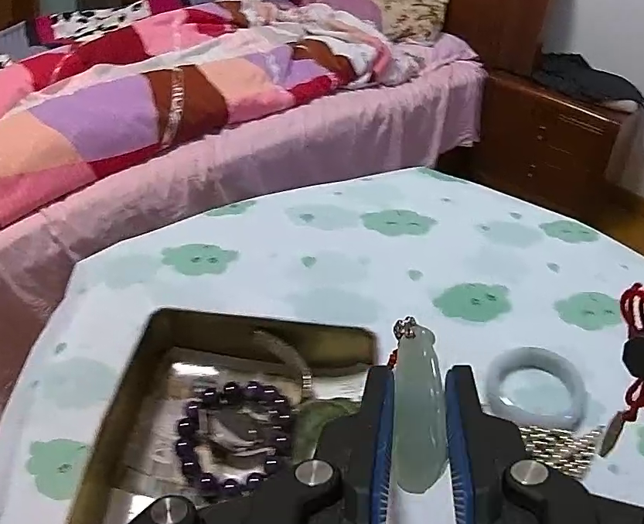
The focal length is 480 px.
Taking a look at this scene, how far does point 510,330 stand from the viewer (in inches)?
13.66

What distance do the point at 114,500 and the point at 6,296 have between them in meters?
0.63

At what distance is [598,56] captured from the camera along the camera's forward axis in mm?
1531

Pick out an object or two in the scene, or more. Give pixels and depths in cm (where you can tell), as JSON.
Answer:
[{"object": "pale green jade pendant", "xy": [418, 436], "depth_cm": 11.4}, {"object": "small charm", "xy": [613, 430]}, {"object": "open tin", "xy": [132, 421], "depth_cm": 26.5}, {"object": "purple bead bracelet", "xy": [225, 436]}, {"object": "bed", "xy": [101, 127], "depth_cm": 82.0}, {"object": "table", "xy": [333, 251], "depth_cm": 42.1}]

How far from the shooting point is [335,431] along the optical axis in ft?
0.31

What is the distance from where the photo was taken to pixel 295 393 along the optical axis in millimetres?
299

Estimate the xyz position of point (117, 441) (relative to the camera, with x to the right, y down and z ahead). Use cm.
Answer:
(-11.9, 9.9, 23.9)

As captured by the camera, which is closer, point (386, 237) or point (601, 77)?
point (386, 237)

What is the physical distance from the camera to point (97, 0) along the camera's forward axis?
2.82 metres

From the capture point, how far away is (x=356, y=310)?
366 millimetres

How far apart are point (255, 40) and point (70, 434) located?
1.26 m

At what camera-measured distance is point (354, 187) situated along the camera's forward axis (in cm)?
50.5

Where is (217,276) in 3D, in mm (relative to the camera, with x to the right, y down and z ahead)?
(-87, 12, 387)

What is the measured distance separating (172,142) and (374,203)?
0.61 m

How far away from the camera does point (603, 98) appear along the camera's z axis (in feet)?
4.48

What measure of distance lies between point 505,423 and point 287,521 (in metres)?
0.05

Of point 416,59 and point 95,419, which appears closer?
point 95,419

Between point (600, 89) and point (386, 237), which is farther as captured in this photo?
point (600, 89)
